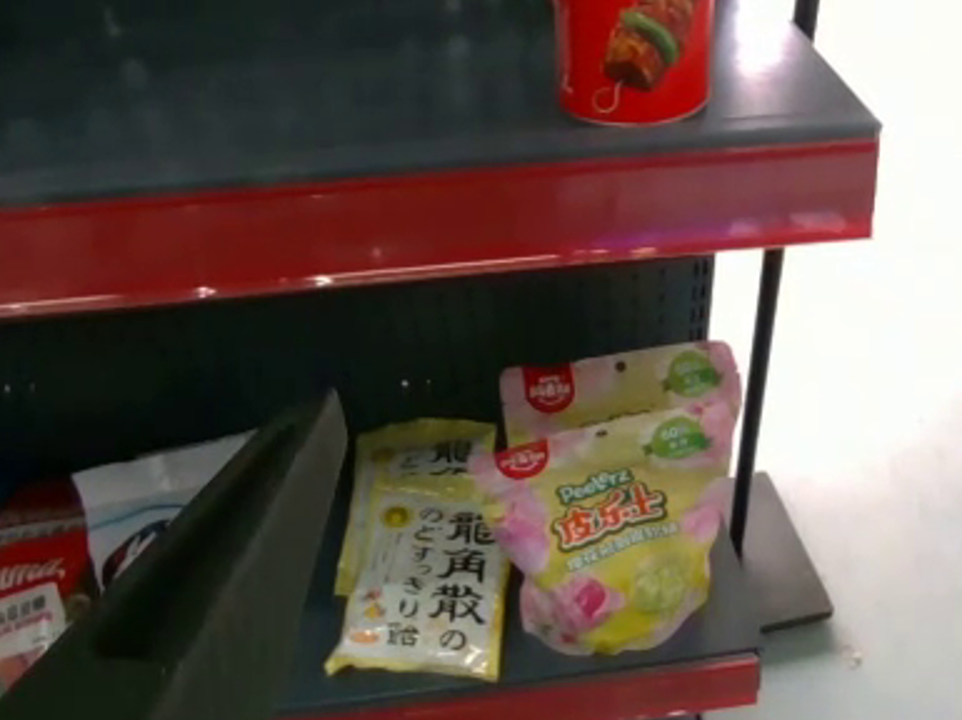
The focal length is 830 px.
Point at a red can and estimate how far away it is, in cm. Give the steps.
Position in the image: (630, 38)
Edges: (560, 61), (708, 61)
Apparent span = 708 - 560 = 148 px
Actual span ≈ 5.9 cm
Depth = focal length * actual span / apparent span = 830 * 5.9 / 148 = 33.1 cm
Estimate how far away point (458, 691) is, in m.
0.62
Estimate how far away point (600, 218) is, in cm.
33.1
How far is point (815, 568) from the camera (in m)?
1.29
